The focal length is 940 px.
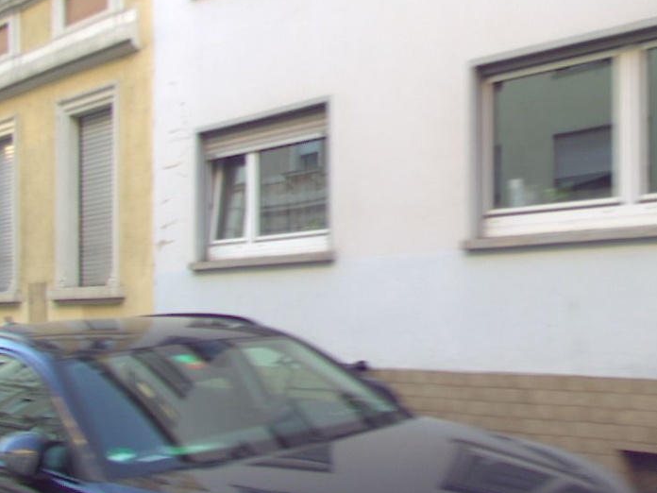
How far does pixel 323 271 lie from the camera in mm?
8201

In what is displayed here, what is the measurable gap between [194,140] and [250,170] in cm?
89

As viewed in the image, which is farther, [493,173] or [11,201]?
[11,201]

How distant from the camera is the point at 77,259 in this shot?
38.3 ft

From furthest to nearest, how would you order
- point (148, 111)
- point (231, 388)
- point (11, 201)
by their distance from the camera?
point (11, 201)
point (148, 111)
point (231, 388)

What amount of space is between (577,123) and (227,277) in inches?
159

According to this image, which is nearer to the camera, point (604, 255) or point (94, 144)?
point (604, 255)

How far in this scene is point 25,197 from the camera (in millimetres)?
12414

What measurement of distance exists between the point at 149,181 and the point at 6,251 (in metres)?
3.83

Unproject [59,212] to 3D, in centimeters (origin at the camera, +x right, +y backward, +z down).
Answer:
(-316, -1175, -37)

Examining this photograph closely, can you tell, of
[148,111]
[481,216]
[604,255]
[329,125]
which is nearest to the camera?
[604,255]

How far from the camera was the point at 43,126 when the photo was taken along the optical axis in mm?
12161

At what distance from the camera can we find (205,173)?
9681 mm

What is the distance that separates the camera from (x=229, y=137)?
31.1 ft

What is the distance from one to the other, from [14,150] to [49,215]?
1288 mm

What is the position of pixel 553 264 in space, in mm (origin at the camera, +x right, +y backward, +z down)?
(1564, -6401, 125)

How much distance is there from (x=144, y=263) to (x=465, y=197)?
14.6 ft

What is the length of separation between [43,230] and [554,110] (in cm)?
638

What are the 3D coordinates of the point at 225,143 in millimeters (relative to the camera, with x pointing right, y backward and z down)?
(-991, -9590, -978)

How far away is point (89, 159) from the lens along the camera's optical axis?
38.2ft

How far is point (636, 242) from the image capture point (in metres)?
5.93

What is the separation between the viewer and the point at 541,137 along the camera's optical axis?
9.41 m

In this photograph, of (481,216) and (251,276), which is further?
(251,276)
